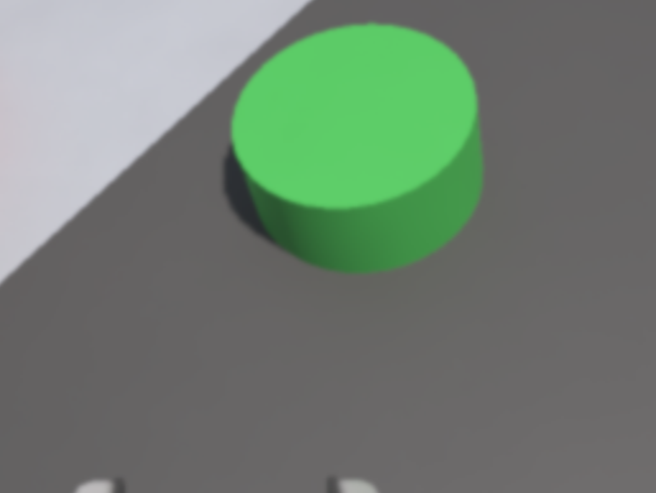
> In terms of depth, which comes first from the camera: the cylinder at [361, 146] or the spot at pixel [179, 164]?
cylinder at [361, 146]
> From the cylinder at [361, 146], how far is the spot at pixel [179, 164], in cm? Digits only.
5.6
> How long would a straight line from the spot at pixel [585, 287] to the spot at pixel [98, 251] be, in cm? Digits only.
10.6
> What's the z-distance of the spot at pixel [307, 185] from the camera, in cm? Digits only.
20.2
